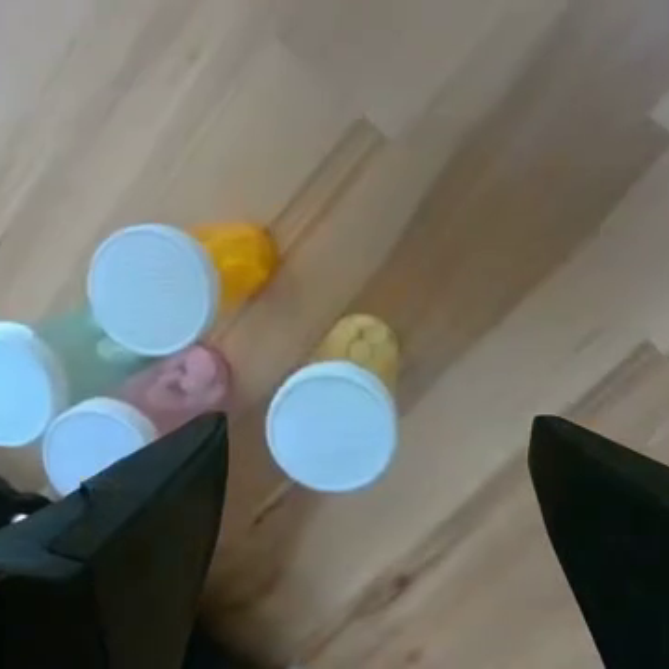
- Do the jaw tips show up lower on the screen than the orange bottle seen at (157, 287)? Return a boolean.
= true
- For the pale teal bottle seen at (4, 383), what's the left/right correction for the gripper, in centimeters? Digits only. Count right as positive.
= -8
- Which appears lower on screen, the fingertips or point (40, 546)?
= point (40, 546)
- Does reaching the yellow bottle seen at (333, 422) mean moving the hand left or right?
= left
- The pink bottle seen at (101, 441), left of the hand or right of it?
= left
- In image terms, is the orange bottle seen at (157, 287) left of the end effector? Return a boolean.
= true
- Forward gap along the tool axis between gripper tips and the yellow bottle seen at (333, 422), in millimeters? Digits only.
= 14
